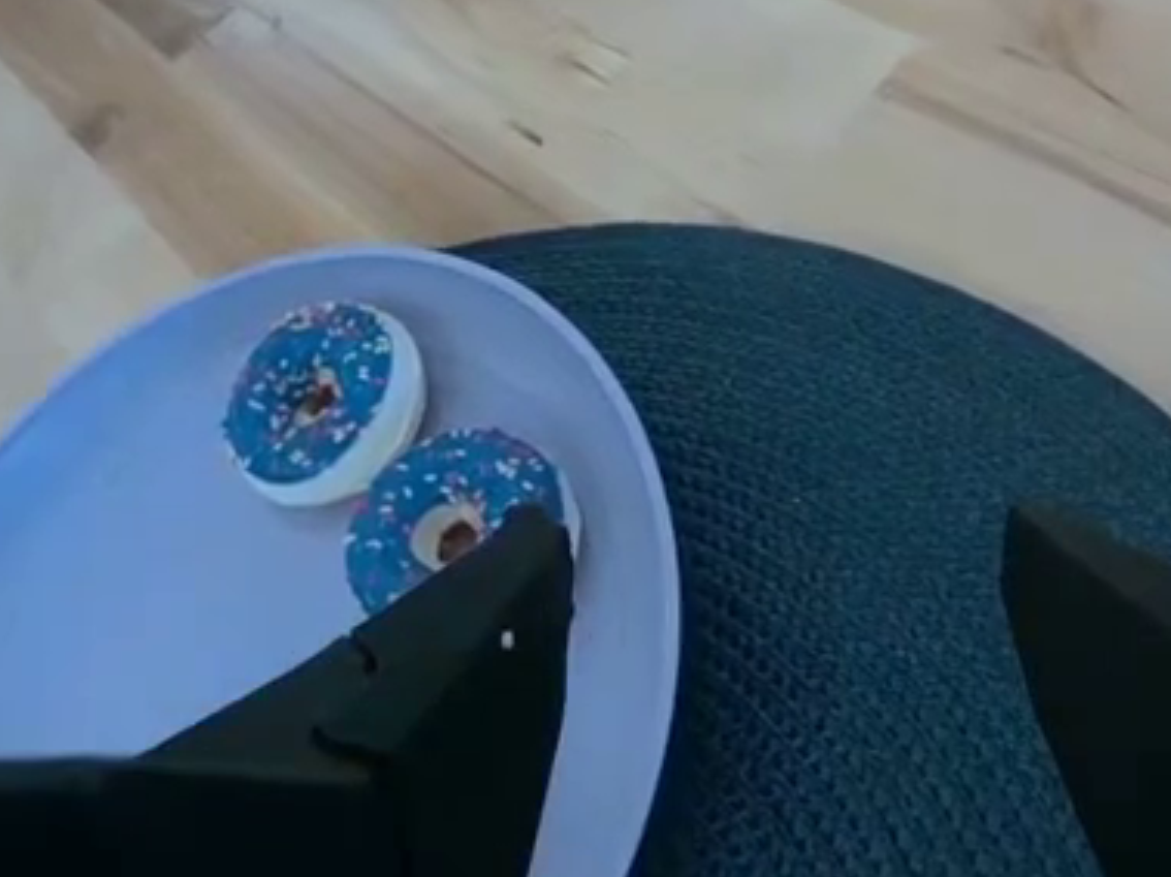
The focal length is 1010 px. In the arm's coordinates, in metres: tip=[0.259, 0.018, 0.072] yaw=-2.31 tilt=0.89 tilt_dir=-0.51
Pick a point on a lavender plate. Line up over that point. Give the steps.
Lavender plate: pixel (109, 593)
Going straight down, the gripper lands at: (883, 693)
Gap right in the image ≈ -0.179 m
Gap up in the image ≈ 0.032 m
Image right, in the arm's axes = (cos(yaw), sin(yaw)) = (cos(-2.31), sin(-2.31)) = (-0.674, -0.739)
Image up, in the arm's axes = (-sin(yaw), cos(yaw)) = (0.739, -0.674)
Move = gap right × image right + gap up × image up = -0.179 × (-0.674, -0.739) + 0.032 × (0.739, -0.674) = (0.144, 0.111) m
New position = tip + move = (0.259, 0.018) + (0.144, 0.111) = (0.403, 0.129) m
Distance to move = √(0.144² + 0.111²) = 0.182 m
Lined up to begin with (within 0.02 m)? 0.182 ≥ 0.02, so no
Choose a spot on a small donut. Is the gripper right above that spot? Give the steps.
Small donut: pixel (323, 416)
Going straight down, the gripper lands at: (883, 693)
Gap right in the image ≈ -0.115 m
Gap up in the image ≈ 0.062 m
Image right, in the arm's axes = (cos(yaw), sin(yaw)) = (cos(-2.31), sin(-2.31)) = (-0.674, -0.739)
Image up, in the arm's axes = (-sin(yaw), cos(yaw)) = (0.739, -0.674)
Move = gap right × image right + gap up × image up = -0.115 × (-0.674, -0.739) + 0.062 × (0.739, -0.674) = (0.123, 0.043) m
New position = tip + move = (0.259, 0.018) + (0.123, 0.043) = (0.382, 0.061) m
Distance to move = √(0.123² + 0.043²) = 0.130 m
Lined up (within 0.02 m)? 0.130 ≥ 0.02, so no
